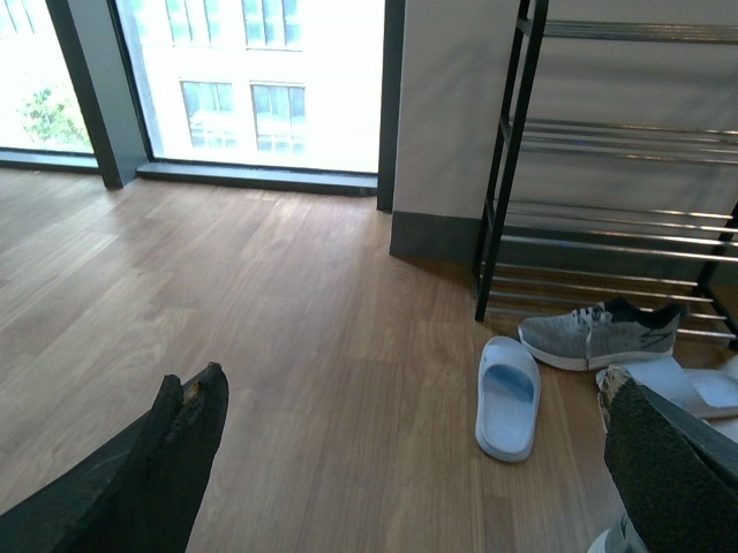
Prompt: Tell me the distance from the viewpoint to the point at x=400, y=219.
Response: 926 mm.

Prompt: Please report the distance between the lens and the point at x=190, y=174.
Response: 1513 mm.

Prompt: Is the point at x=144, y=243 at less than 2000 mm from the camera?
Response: Yes.

